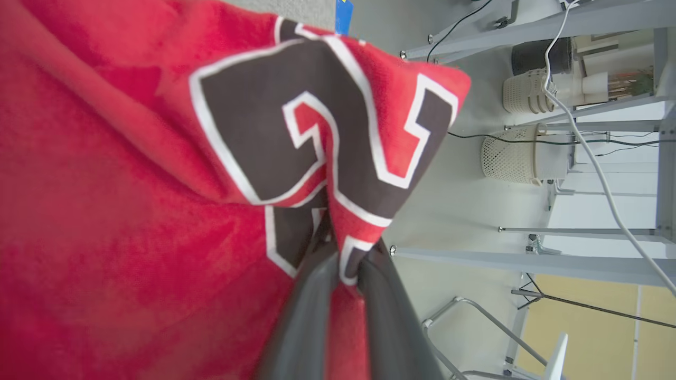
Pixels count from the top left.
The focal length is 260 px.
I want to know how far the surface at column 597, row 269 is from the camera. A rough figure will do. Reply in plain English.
The camera depth at the surface at column 597, row 269 is 20 in.
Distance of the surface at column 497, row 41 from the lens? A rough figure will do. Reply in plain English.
The surface at column 497, row 41 sits 26 in from the camera.
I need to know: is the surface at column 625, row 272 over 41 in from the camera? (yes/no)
No.
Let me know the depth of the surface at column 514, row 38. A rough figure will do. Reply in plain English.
The depth of the surface at column 514, row 38 is 25 in.
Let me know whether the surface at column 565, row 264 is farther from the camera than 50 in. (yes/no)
No.
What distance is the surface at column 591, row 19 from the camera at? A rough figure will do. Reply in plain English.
The photo places the surface at column 591, row 19 at a depth of 20 in.
